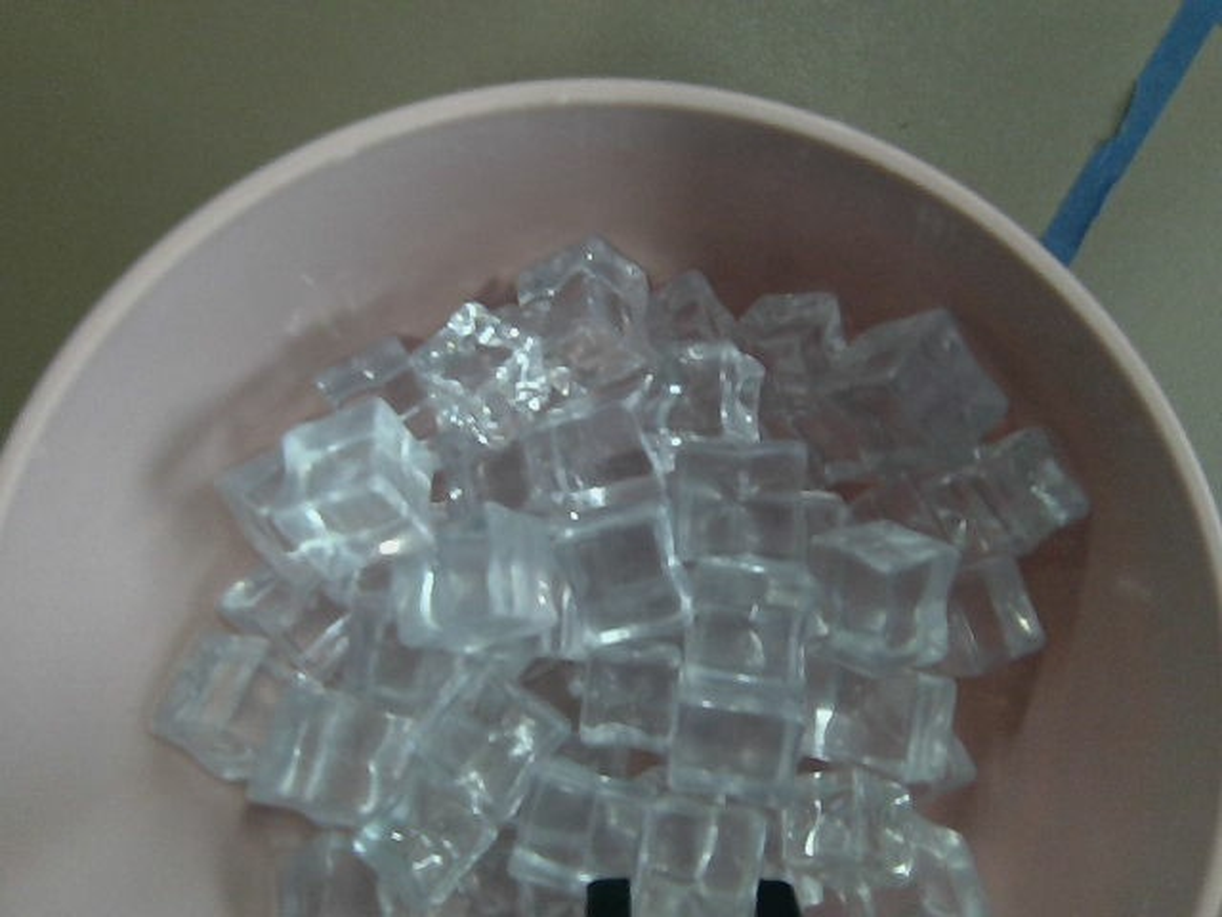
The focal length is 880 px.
> When adding a border on one side to centre the ice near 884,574, which side gets the border, left or right?
Right.
> Which half, bottom or top, does the ice occupy after the frame is given a three-quarter turn clockwise?
Top.
> Drag the pink bowl near 413,211 horizontally toward the nearest side edge of the frame. Which of its sides is at the front, right or left?
Left.
> To slide the pink bowl near 413,211 to the nearest side edge of the photo, which way should it move, right or left?
Left.
